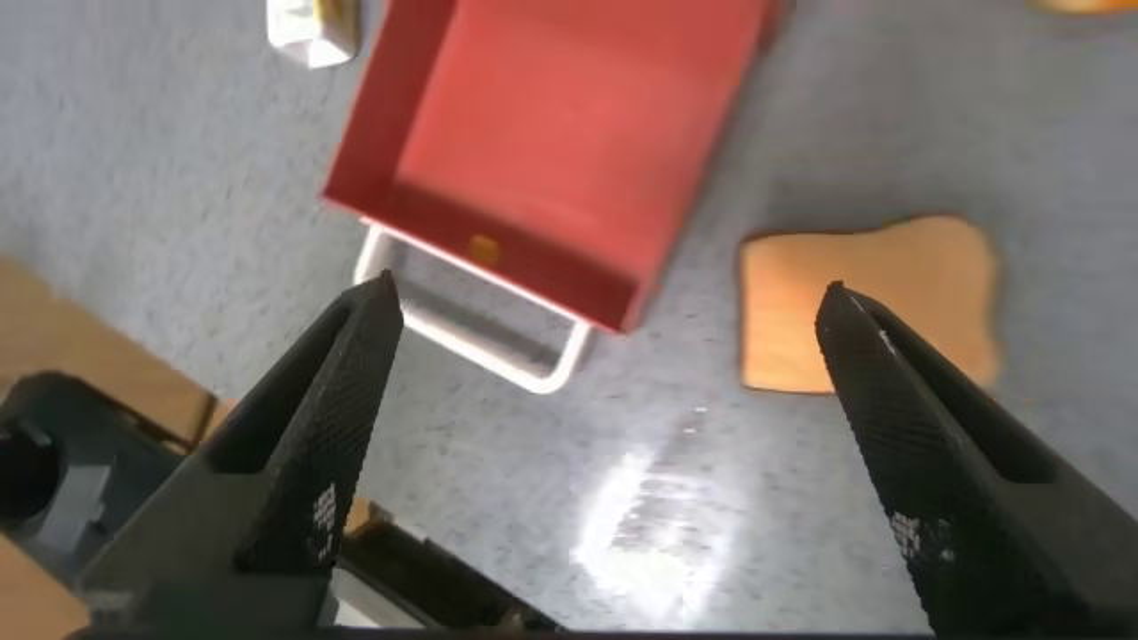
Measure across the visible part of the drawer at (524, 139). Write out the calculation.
Real span ≈ 20.1 cm
Edges: (367, 71), (686, 210)
Span in pixels = √((686 - 367)² + (210 - 71)²) = 348 px
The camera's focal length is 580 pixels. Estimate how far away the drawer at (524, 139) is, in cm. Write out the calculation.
Distance = focal length · real span / span in pixels = 580 · 20.1 / 348 = 33.5 cm
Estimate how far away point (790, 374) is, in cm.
29.7
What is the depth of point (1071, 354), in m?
0.28
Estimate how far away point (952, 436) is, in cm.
7.9
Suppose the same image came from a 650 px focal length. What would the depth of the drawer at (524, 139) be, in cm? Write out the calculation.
Distance = focal length · real span / span in pixels = 650 · 20.1 / 348 = 37.5 cm
